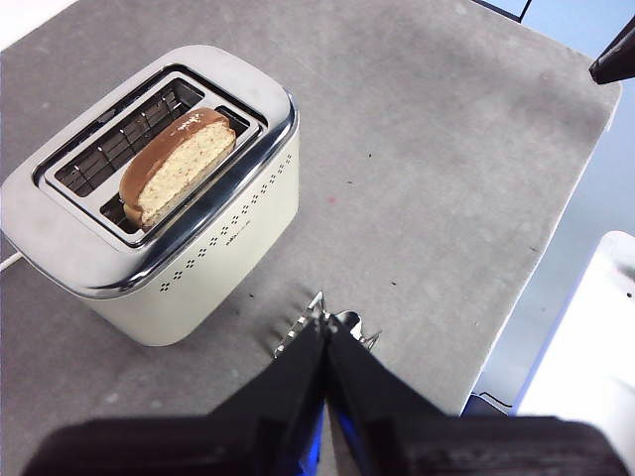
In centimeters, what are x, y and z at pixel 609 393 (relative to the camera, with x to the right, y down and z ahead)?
(30.6, 16.7, 48.6)

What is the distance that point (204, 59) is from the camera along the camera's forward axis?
43.7 centimetres

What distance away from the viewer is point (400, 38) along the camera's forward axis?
72.9cm

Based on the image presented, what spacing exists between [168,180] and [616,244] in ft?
1.76

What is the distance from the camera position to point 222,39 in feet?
2.32

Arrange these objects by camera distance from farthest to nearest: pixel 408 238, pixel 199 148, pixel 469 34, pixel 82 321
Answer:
pixel 469 34 → pixel 408 238 → pixel 82 321 → pixel 199 148

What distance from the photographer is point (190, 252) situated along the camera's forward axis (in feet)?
1.19

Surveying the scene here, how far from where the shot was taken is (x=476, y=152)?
2.063 ft

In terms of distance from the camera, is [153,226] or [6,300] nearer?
[153,226]

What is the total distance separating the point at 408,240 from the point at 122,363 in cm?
35.3

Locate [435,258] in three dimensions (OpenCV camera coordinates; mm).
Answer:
(135, 24, 552)

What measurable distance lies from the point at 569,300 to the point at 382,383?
0.53 meters

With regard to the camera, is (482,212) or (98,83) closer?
(482,212)

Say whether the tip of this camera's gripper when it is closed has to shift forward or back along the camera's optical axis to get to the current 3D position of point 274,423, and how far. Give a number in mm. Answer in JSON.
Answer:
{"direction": "back", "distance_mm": 65}

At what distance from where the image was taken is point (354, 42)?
2.361 feet

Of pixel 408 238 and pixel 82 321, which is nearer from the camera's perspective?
pixel 82 321

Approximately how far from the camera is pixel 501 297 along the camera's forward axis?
53.3 cm

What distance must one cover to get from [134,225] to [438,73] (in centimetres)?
53.0

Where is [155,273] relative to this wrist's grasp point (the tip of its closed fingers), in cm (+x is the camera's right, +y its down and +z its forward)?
(-12.8, -0.1, 20.9)

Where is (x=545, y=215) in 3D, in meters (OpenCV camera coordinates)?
(0.285, -0.030, 0.586)

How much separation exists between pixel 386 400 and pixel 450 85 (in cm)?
68.0

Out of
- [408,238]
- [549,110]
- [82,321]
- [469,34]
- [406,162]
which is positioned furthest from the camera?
[469,34]

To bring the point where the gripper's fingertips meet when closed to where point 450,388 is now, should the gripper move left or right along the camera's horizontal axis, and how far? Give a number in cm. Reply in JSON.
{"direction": "right", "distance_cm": 13.5}

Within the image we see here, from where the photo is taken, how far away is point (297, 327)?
50.4 centimetres

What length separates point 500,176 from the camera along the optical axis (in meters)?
0.61

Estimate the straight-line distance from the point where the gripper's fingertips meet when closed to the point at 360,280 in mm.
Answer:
405

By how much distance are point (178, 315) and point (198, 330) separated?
8.0 cm
